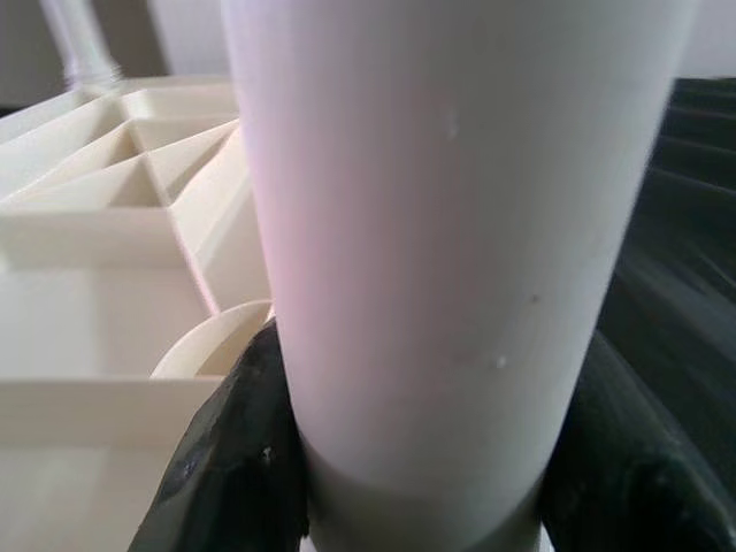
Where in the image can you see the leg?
[449,230]

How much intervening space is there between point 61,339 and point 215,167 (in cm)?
13.3

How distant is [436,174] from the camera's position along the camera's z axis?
0.145ft

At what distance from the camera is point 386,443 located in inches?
2.09

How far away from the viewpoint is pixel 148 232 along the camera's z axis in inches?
8.90

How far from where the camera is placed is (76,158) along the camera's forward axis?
0.298m

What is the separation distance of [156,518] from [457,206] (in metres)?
0.050

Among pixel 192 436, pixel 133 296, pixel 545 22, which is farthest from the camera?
pixel 133 296

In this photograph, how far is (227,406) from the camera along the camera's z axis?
0.062m

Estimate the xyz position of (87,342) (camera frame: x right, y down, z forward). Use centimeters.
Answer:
(-11.0, 2.8, 18.5)

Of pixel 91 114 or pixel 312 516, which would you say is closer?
pixel 312 516

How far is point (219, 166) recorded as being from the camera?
0.282 m

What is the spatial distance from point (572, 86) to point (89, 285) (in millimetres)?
220

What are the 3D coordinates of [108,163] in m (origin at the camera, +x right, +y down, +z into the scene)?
(-0.169, -0.070, 0.305)

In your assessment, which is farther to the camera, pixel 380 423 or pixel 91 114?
pixel 91 114

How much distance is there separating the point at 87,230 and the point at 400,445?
228mm

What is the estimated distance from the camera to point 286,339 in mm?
56

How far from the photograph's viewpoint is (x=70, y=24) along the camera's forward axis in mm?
427
